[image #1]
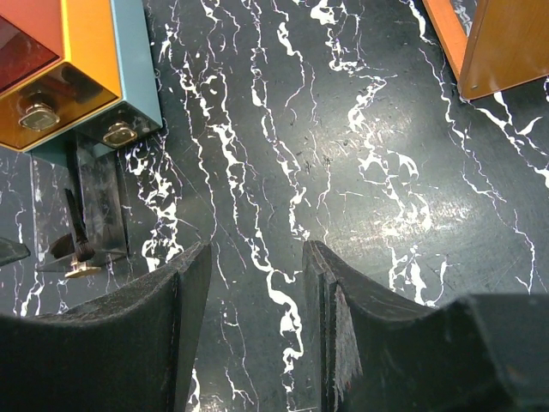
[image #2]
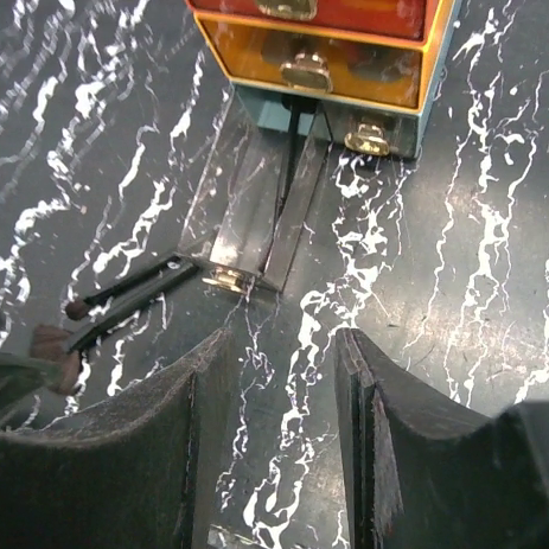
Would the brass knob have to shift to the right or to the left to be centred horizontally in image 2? Left
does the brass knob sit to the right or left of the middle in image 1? Left
